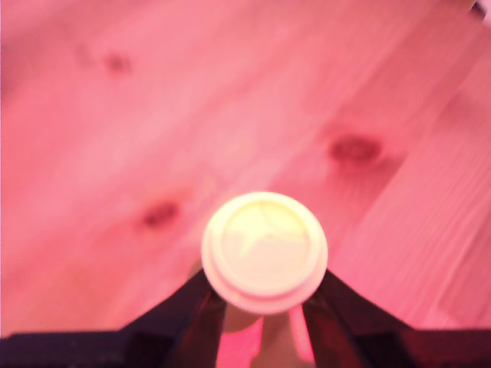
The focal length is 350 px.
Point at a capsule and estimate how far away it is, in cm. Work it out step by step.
Position in the image: (265, 252)
Edge pixels: (201, 253), (327, 253)
Size in pixels = 327 - 201 = 126 px
Actual size ~ 3.5 cm
Depth = focal length * actual size / size in pixels = 350 * 3.5 / 126 = 9.7 cm
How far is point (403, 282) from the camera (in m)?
0.16
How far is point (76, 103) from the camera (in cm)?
18.9
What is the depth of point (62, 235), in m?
0.16
